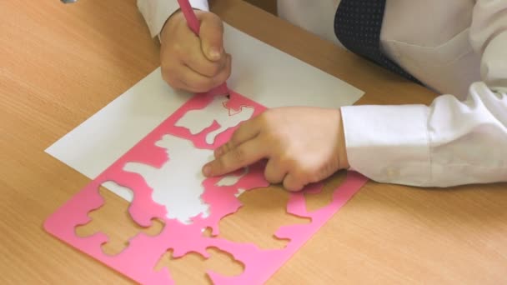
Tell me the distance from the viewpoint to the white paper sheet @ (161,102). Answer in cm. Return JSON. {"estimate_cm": 87.8}
